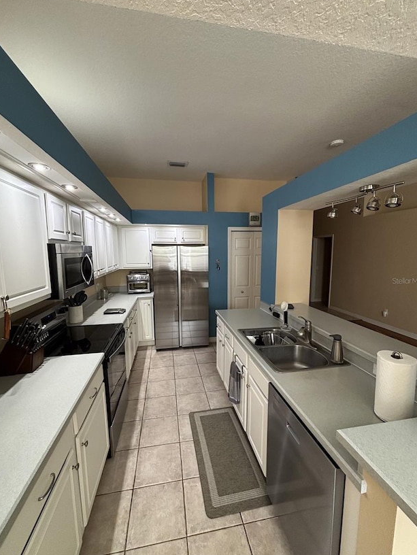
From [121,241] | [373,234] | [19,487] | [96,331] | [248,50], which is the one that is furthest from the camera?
[373,234]

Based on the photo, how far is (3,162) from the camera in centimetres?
124

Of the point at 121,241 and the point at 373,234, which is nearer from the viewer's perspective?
the point at 121,241

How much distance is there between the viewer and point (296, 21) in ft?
2.48

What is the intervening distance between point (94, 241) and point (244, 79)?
2.15 m

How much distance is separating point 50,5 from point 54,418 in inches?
77.8

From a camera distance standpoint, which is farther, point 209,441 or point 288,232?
point 288,232

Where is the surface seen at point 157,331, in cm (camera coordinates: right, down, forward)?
(-84, 89, 391)

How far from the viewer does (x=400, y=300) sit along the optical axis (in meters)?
4.70

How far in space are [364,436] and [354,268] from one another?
19.6 ft

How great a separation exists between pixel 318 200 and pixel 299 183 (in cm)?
24

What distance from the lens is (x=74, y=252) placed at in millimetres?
1991

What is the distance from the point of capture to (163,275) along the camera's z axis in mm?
3781

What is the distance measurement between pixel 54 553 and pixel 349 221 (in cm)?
709

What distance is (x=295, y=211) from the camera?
2.71 m

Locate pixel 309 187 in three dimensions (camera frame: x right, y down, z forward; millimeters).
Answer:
(877, -785, 2082)

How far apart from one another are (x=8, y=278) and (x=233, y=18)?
4.76 ft

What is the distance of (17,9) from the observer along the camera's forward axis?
120 cm

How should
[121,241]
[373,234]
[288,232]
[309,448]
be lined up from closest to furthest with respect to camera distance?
[309,448], [288,232], [121,241], [373,234]

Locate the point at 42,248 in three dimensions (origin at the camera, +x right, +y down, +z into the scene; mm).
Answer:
(-1109, -193, 1591)

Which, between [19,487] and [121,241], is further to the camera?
[121,241]

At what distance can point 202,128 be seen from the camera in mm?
2385

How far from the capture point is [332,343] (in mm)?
1686
